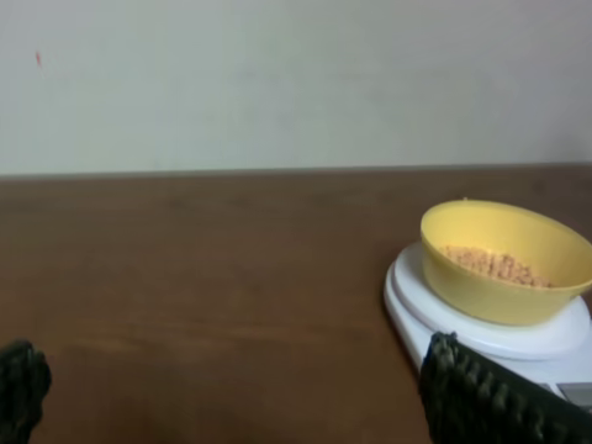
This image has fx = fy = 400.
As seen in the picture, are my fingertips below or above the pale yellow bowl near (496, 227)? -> Below
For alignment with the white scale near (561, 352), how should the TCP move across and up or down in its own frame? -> Right: 22.4 centimeters / down: 12.8 centimeters
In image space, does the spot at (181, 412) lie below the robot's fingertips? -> Yes
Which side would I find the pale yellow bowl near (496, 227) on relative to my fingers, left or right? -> Right
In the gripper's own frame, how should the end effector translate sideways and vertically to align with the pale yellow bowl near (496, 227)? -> Right: 22.8 centimeters / down: 8.6 centimeters
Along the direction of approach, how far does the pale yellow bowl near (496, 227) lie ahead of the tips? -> Approximately 24.2 centimeters
